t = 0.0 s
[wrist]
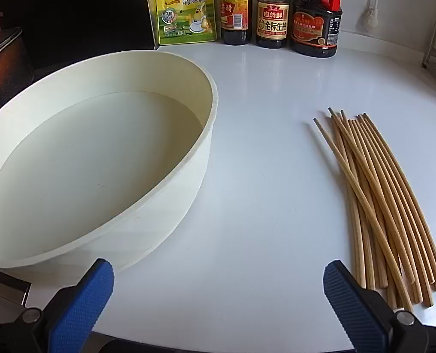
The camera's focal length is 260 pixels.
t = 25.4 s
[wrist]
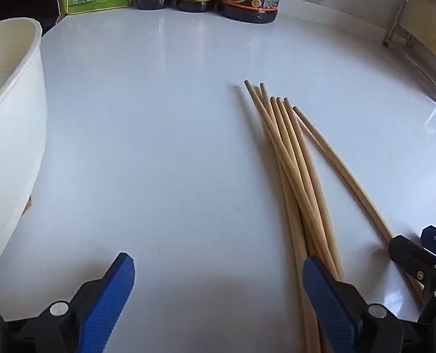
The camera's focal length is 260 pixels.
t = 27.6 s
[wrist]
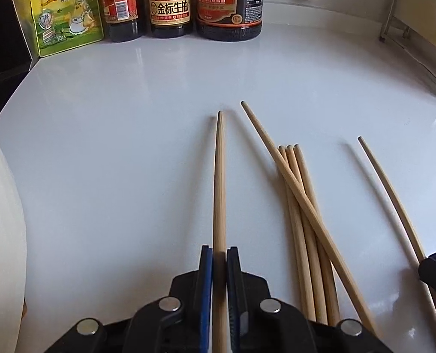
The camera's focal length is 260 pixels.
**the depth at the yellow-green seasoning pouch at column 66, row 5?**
12.3 in

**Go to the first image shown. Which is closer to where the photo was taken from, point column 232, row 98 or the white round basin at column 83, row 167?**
The white round basin at column 83, row 167

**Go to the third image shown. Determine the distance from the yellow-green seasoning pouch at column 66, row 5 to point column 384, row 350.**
20.5 in

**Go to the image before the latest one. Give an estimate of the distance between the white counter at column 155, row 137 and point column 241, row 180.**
2.7 in

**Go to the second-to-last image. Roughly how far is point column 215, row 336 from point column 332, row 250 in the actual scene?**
3.3 in

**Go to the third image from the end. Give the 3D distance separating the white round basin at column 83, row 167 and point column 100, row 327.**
6.0 in

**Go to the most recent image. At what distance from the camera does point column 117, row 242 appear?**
6.2 in

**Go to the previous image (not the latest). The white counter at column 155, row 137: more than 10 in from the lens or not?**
No

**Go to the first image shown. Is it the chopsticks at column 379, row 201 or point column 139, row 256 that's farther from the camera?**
The chopsticks at column 379, row 201

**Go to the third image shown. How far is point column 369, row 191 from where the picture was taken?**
7.4 in

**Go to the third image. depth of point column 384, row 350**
1.9 in

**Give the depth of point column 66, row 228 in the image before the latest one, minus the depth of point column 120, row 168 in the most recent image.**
-2.4 in

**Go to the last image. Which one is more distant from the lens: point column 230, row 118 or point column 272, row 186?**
Point column 230, row 118

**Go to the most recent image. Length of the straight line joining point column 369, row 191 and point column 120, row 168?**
7.9 in

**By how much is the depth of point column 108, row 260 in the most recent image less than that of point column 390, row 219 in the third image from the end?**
2.0 in

